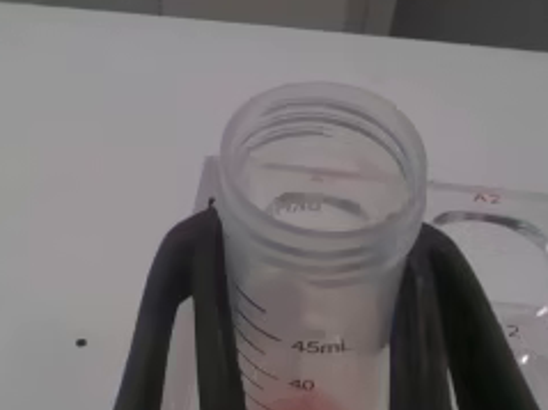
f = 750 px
pixel 209,24 depth value:
32.0 cm
pixel 468,202 camera depth:
26.0 cm
pixel 496,106 depth from viewpoint:
29.8 cm
nearer item, pixel 455,5 vs pixel 42,360:
pixel 42,360
pixel 74,385 depth estimate:
19.8 cm
pixel 8,404 depth:
19.3 cm
